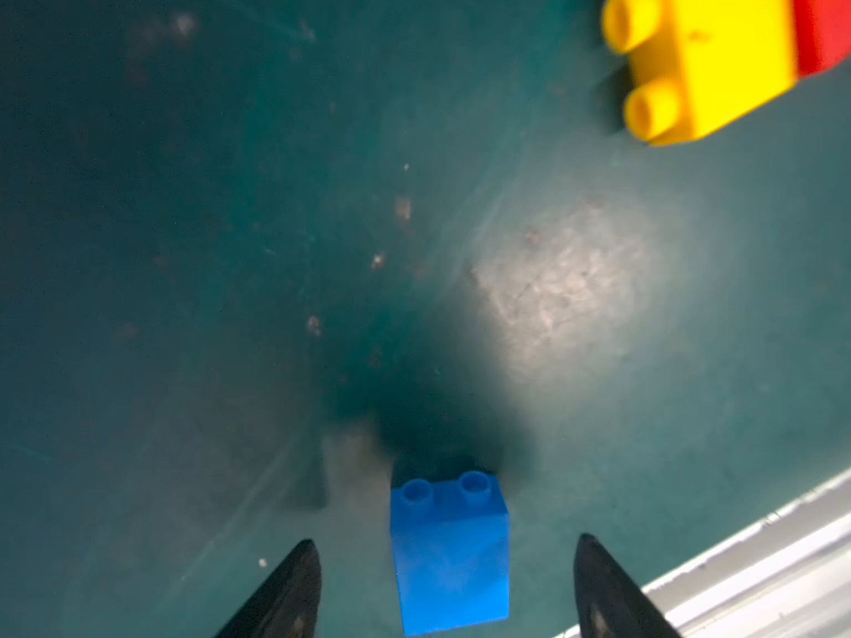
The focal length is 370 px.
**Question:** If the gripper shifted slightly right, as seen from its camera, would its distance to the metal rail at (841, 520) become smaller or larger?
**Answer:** smaller

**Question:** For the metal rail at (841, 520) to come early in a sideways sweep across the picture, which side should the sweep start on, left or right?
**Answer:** right

